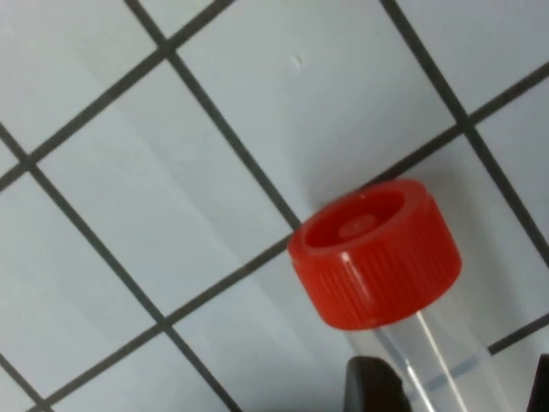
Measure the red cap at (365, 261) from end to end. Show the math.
True span ≈ 2.8 cm
Endpoints: (307, 291), (444, 222)
Apparent span = √((444 - 307)² + (291 - 222)²) = 153 px
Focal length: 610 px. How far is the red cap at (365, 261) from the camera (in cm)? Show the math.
Depth = focal length × true span / apparent span = 610 × 2.8 / 153 = 11.2 cm
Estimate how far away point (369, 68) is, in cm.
12.6
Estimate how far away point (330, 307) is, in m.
0.113
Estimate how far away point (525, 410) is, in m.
0.149
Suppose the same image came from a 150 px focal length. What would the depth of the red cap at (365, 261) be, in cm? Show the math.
Depth = focal length × true span / apparent span = 150 × 2.8 / 153 = 2.7 cm
